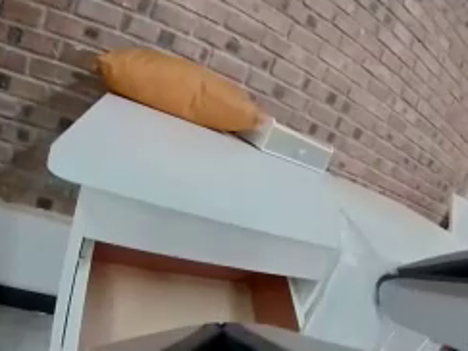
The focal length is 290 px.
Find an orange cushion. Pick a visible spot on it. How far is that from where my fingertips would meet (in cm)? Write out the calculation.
Where the fingertips would meet: pixel (245, 319), depth ~ 11.0 cm
Orange cushion: pixel (149, 78), depth ~ 56.7 cm
Ahead = object depth - fingertip depth = 56.7 - 11.0 = 45.7 cm
Right of the fingertips ~ -16.3 cm
Down from the fingertips ~ -27.5 cm
Distance = sqrt(ahead**2 + right**2 + down**2) = sqrt(45.7**2 + (-16.3)**2 + (-27.5)**2) = 55.8 cm
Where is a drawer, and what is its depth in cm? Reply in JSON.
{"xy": [128, 294], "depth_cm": 38.1}
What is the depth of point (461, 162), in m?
1.364
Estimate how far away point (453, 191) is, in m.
1.443
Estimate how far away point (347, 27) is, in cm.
84.4
